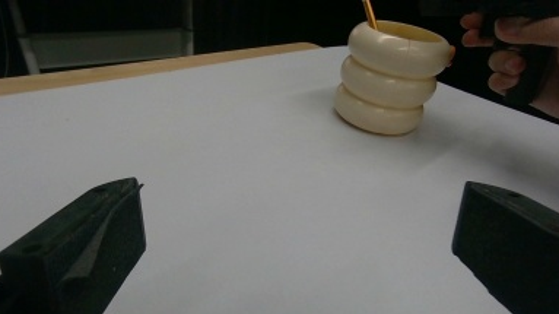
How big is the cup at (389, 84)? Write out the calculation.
Physical size ≈ 12.7 cm
Endpoints: (377, 132), (406, 23)
Size in pixels = sqrt((406 - 377)^2 + (132 - 23)^2) = 113 px
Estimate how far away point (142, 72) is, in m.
0.439
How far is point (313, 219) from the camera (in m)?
0.229
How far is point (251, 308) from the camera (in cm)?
16.7
